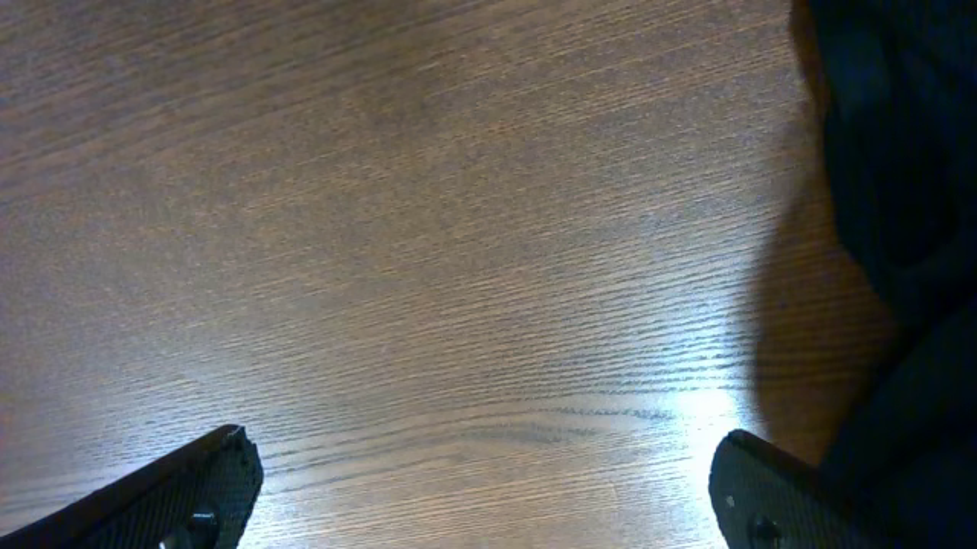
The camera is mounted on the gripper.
Input: What's the sideways correction so the jaws line up with the dark fabric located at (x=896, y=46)? Report lengths in centimetres.
Output: Right: 13.1 centimeters.
Input: In its own camera frame, must the tool tip rise or drop to point straight at the dark fabric?
Output: Up.
Input: remaining fingertip advance to the dark fabric? Report lengths in centimetres.
Output: 10.2 centimeters.
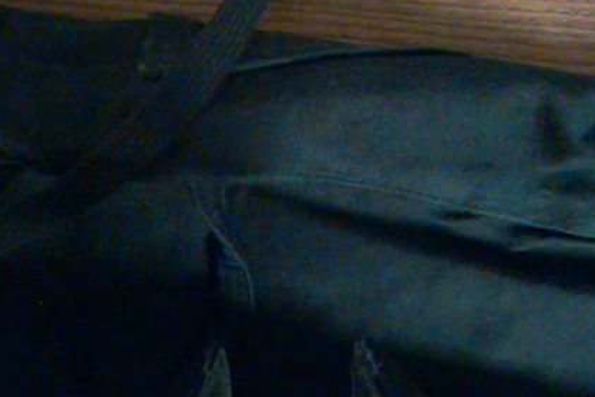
Input: What's the sideways correction so the jaws line up with the narrow black strap located at (x=161, y=114)? Report lengths in centimetres.
Output: Left: 2.9 centimeters.
Input: In its own camera frame, must the tool tip rise or drop to point straight at the garment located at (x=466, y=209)?
Output: Up.
Input: remaining fingertip advance to the narrow black strap located at (x=161, y=114)? Report lengths in centimetres.
Output: 3.1 centimeters.
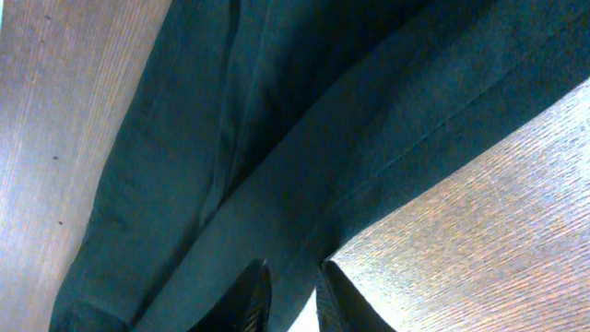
Input: What's the sideways correction so the jaws line up with the dark seat fabric located at (x=316, y=104)? Report lengths in centimetres.
Output: Right: 1.2 centimeters.
Input: In its own camera frame, must the tool tip rise or drop to point straight at the dark seat fabric located at (x=316, y=104)?
Output: Up.
Input: remaining fingertip advance to the dark seat fabric located at (x=316, y=104)? Report lengths in centimetres.
Output: 7.9 centimeters.
